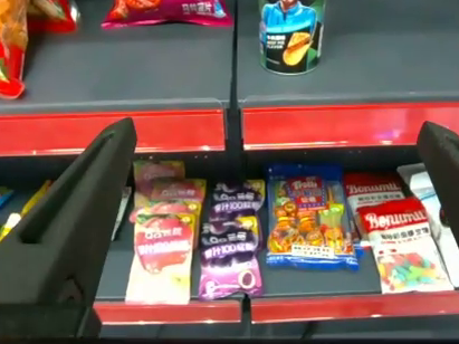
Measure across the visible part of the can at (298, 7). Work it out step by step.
Actual span: about 6.2 cm
Opposite edges: (259, 6), (324, 9)
Span in pixels = sqrt((324 - 259)^2 + (9 - 6)^2) = 65 px
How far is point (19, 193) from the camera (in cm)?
85.1
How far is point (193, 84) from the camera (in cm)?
36.8
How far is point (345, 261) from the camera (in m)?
0.646
